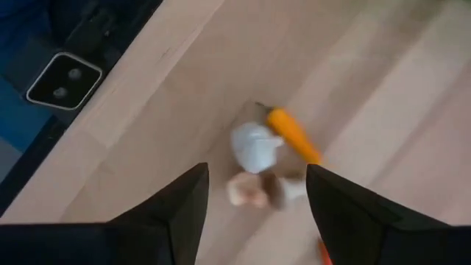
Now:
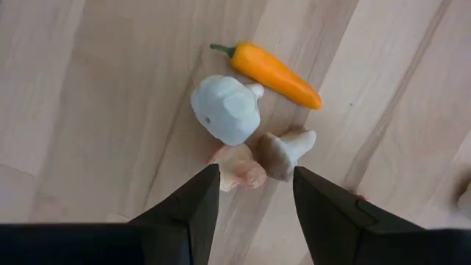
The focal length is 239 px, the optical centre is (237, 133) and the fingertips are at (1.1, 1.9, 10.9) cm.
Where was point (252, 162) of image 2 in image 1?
[261, 189]
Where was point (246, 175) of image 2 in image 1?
[254, 196]
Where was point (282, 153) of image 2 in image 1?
[282, 190]
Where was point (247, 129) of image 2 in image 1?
[263, 165]
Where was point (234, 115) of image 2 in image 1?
[258, 152]
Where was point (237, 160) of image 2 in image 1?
[250, 182]
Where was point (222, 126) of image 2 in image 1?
[247, 157]
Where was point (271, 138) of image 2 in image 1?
[276, 176]
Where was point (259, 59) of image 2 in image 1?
[285, 122]
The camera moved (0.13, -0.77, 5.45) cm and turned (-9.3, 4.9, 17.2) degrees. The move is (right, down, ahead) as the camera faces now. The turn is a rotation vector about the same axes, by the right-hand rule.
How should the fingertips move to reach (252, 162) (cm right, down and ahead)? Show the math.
Same point in image 1: (261, 189)
Lens distortion: small
Corrected for the turn = (261, 189) rotated by (9.3, -4.9, -17.2) degrees = (250, 143)
Shift in y = 143 - 162 = -19 px
Pixels from centre = 143 - 133 = 10 px
Depth = (focal length * move down - pixels from centre * move ahead) / shift = (239 * (-0.77) - 10 * 5.45) / (-19) = (-184.03 - 54.5) / (-19) = -238.53 / (-19) = 12.6 cm
Right of the camera = (x - centre x) * depth / focal length = (252 - 237) * 12.6 / 239 = 0.8 cm
Down from the camera = (y - centre y) * depth / focal length = (162 - 133) * 12.6 / 239 = 1.5 cm
Offset = (right, down, depth) - fingertips = (0.8, 1.5, 12.6) - (1.1, 1.9, 10.9) = (-0.3, -0.4, 1.7) cm
Between the fingers? no
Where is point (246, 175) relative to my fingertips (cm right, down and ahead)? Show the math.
Same point in image 1: (254, 196)
Lens distortion: small
Corrected for the turn = (254, 196) rotated by (9.3, -4.9, -17.2) degrees = (245, 152)
Shift in y = 152 - 175 = -23 px
Pixels from centre = 152 - 133 = 19 px
Depth = (focal length * move down - pixels from centre * move ahead) / shift = (239 * (-0.77) - 19 * 5.45) / (-23) = (-184.03 - 103.55) / (-23) = -287.58 / (-23) = 12.5 cm
Right of the camera = (x - centre x) * depth / focal length = (246 - 237) * 12.5 / 239 = 0.5 cm
Down from the camera = (y - centre y) * depth / focal length = (175 - 133) * 12.5 / 239 = 2.2 cm
Offset = (right, down, depth) - fingertips = (0.5, 2.2, 12.5) - (1.1, 1.9, 10.9) = (-0.6, 0.3, 1.6) cm
Between the fingers? maybe
